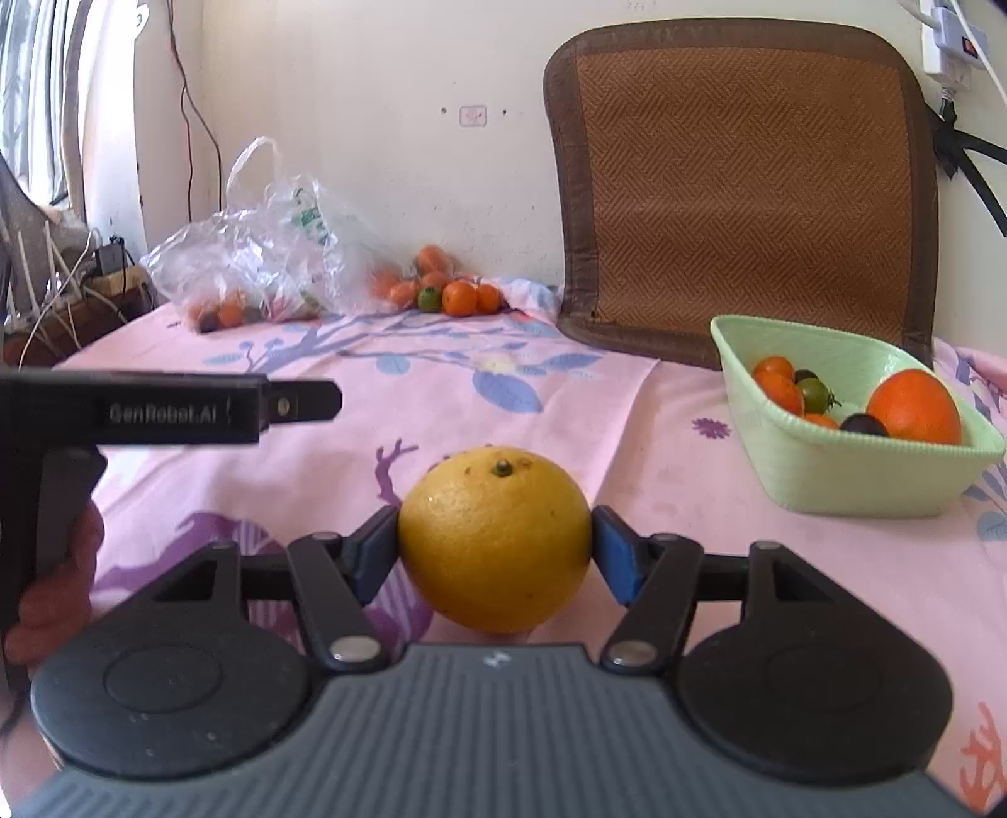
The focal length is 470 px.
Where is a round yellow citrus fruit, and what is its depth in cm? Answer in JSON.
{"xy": [495, 537], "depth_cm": 11.3}
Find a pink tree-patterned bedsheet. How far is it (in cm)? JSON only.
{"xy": [566, 402], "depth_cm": 29.4}
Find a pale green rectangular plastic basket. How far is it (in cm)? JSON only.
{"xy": [817, 478], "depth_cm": 17.2}
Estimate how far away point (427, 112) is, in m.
0.470
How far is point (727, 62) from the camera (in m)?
0.297
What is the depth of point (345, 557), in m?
0.097
